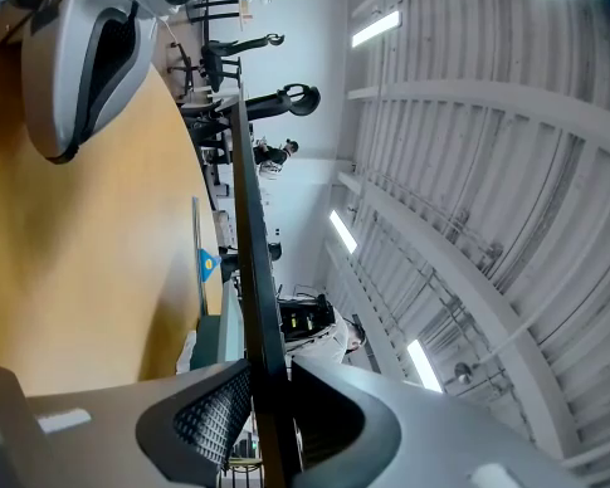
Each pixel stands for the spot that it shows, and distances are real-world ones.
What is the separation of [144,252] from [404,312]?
3212mm

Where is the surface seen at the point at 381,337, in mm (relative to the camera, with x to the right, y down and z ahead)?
(1367, 1579, 2992)

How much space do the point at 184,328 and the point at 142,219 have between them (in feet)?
0.780

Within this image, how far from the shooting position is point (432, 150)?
2207 mm

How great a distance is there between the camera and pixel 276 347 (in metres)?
0.099

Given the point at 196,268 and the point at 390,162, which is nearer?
the point at 196,268

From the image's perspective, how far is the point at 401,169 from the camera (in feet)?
9.167

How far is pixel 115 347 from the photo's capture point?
4.95 inches

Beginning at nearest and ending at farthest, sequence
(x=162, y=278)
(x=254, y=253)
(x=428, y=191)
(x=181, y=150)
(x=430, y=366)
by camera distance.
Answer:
(x=254, y=253) < (x=162, y=278) < (x=181, y=150) < (x=430, y=366) < (x=428, y=191)

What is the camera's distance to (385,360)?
2.688 meters

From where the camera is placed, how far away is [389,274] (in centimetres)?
310.3

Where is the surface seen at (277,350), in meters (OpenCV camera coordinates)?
(-0.015, 0.061, 0.098)

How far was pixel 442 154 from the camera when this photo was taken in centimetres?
206.5

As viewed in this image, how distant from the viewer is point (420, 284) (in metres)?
2.417

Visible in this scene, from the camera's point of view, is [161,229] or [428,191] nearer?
[161,229]

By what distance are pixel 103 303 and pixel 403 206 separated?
10.025 feet

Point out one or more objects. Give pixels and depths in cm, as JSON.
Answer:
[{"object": "keyboard", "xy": [250, 266], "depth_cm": 11.7}]

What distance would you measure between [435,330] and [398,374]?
3.340ft
